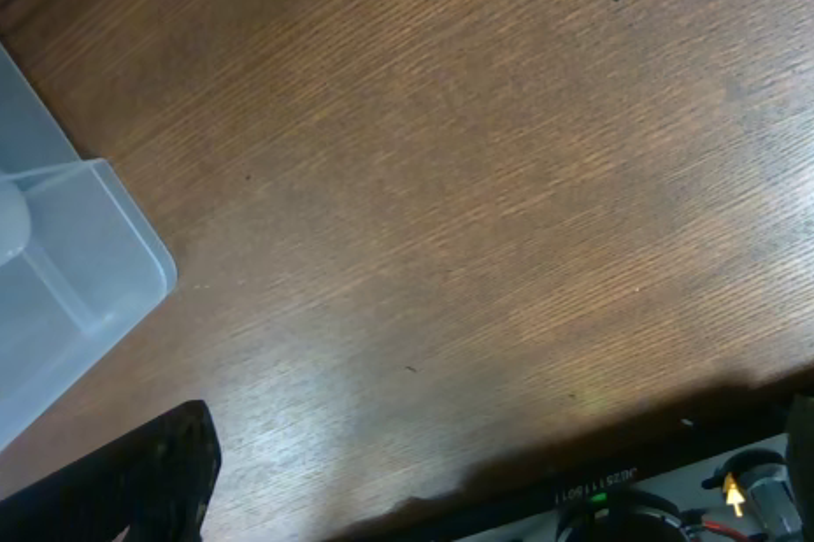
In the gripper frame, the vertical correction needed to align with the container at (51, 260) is 6.8 centimetres down.
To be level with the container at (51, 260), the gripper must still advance 18.6 centimetres.
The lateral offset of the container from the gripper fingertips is 22.9 centimetres left.
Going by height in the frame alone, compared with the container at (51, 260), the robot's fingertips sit lower.
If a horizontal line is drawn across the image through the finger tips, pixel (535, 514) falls below it.
